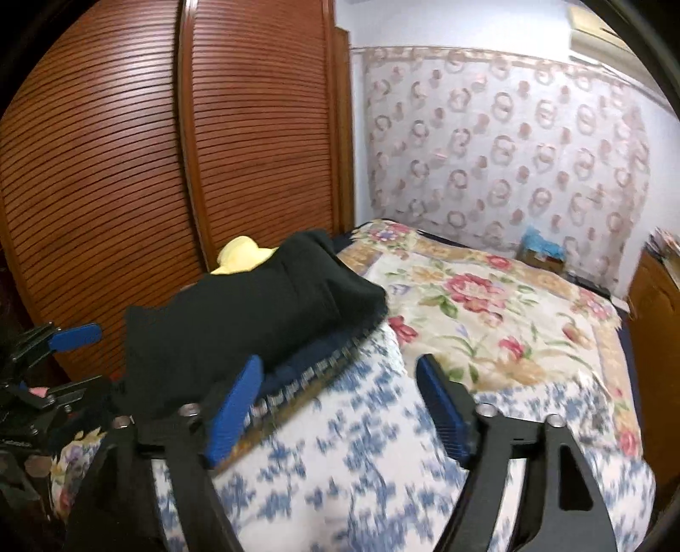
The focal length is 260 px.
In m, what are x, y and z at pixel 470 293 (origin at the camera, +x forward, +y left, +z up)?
(0.596, -0.322, -0.005)

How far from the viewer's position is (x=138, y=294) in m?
0.67

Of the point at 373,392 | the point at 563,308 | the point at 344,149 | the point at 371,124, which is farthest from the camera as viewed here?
the point at 371,124

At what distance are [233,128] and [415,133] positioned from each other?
1.17 metres

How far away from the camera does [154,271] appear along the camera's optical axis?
702 millimetres

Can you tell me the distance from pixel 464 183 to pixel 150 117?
1586 millimetres

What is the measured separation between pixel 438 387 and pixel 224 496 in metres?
0.18

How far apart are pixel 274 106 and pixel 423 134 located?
3.283 feet

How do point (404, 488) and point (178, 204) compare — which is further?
point (178, 204)

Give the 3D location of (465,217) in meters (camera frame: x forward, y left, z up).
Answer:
(1.496, -0.796, 0.465)

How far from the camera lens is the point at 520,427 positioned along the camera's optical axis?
2.57 inches

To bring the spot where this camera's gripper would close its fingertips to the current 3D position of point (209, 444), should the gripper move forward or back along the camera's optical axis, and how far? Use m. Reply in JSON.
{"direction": "back", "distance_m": 0.065}

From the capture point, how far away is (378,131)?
1549mm

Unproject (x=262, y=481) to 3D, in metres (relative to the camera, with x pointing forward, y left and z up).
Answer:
(0.158, 0.058, -0.144)

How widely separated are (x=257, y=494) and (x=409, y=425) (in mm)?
134

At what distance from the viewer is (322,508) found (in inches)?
5.53

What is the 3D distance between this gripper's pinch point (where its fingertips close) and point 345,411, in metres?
0.10

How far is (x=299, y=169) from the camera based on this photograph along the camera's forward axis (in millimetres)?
1026

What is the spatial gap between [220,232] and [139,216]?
304mm

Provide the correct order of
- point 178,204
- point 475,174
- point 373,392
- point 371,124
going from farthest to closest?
point 371,124 > point 475,174 > point 178,204 > point 373,392

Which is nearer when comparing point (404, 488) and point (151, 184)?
point (404, 488)

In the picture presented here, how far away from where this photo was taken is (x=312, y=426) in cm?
20.0

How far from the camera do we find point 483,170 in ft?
4.14

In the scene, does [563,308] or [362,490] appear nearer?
[362,490]

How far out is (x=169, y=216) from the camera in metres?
0.69

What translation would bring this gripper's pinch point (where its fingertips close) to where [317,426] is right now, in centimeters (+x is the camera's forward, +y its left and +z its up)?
(7.1, 1.8, -7.6)

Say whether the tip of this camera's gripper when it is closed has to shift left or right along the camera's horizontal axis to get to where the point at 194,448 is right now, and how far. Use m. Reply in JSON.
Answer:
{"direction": "left", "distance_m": 0.045}
